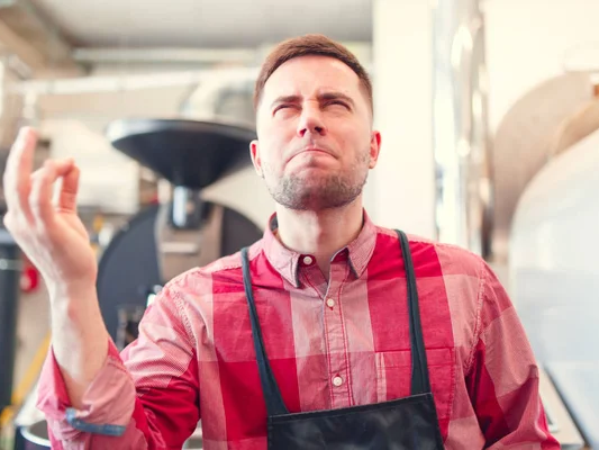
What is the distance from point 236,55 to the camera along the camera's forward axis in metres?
2.79

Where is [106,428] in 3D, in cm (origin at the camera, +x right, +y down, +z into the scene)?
(-23, 24, 62)

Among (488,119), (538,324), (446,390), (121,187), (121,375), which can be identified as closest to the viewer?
(121,375)

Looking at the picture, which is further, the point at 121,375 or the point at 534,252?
the point at 534,252

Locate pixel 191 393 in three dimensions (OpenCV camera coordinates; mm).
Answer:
(-166, 258, 813)

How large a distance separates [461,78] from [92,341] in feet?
4.20

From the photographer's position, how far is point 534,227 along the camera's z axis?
126 centimetres

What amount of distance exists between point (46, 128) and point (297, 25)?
1275mm

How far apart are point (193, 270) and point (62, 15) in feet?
6.99

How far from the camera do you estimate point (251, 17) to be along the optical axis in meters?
2.53

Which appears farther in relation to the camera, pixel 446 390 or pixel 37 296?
pixel 37 296

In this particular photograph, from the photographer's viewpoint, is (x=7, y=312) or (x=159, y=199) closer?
(x=7, y=312)

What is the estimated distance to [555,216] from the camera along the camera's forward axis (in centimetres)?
110

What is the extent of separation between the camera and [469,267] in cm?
92

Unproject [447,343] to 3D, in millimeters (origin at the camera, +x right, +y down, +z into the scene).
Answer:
(234, 187, 843)

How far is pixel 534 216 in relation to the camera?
4.18 ft

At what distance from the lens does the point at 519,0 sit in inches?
80.1

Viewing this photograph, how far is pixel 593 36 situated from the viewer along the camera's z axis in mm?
1972

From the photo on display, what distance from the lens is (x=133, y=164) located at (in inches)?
92.3

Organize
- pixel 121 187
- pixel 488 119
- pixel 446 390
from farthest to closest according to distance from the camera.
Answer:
pixel 121 187 → pixel 488 119 → pixel 446 390

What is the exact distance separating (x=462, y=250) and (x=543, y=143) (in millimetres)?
927

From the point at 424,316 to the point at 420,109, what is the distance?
1354 millimetres

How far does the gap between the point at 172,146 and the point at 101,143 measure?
1275 millimetres
